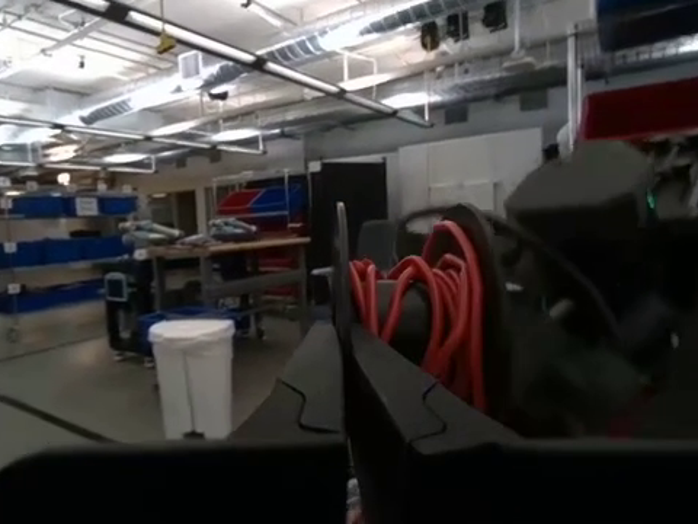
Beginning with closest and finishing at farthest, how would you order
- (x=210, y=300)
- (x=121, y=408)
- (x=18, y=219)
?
(x=121, y=408)
(x=210, y=300)
(x=18, y=219)

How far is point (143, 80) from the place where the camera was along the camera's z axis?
4.779m

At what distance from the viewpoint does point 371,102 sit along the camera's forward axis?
5.109 metres

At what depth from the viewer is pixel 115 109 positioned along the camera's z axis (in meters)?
5.079

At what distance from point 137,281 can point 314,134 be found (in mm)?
3063

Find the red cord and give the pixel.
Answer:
(438, 316)

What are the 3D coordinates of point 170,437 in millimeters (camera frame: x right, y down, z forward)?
(-974, 958, 2479)

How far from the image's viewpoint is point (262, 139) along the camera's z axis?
589.5 centimetres

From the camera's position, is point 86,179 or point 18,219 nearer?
point 18,219

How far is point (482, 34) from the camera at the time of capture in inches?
161.39

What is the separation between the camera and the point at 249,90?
5.160 meters

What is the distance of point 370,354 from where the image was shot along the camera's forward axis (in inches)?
3.41

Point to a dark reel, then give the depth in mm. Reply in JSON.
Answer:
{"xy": [498, 315], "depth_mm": 115}

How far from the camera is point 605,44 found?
1814 millimetres

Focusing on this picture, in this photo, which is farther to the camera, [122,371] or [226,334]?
[122,371]

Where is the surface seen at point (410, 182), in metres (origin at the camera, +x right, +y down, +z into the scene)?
(0.619, -0.810, 4.897)

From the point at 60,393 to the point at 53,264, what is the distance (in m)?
1.898

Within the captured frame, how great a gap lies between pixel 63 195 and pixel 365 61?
11.331 ft

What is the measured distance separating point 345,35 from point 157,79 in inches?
83.44
